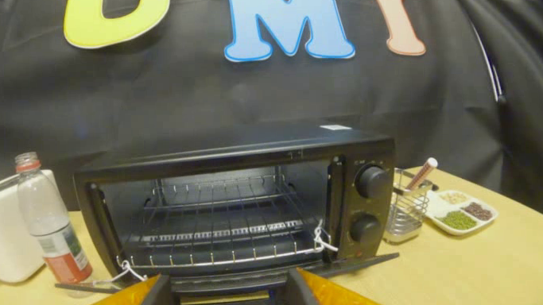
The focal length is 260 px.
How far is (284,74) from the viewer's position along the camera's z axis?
0.584m

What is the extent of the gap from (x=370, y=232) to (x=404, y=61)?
0.664 meters

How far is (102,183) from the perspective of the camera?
20.6cm

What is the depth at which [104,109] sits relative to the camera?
18.95 inches

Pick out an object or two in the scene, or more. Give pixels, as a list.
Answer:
- black electric oven (229,206)
- clear bottle (48,223)
- wire basket (409,206)

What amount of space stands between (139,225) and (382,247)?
362 mm

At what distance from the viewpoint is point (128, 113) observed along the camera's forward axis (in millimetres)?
503

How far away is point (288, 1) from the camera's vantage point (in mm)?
557

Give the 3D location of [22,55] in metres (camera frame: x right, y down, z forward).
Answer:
(-0.618, -0.310, 0.370)

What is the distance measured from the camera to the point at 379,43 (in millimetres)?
642

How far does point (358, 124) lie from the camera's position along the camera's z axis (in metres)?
0.657

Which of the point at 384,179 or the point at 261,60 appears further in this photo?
the point at 261,60

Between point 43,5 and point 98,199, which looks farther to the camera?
point 43,5

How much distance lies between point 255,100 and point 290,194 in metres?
0.281

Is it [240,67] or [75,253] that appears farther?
[240,67]

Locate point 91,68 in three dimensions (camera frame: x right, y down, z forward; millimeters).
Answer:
(-401, -232, 451)

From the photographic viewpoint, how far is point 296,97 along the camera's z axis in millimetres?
600

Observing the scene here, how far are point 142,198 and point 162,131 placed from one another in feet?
0.787
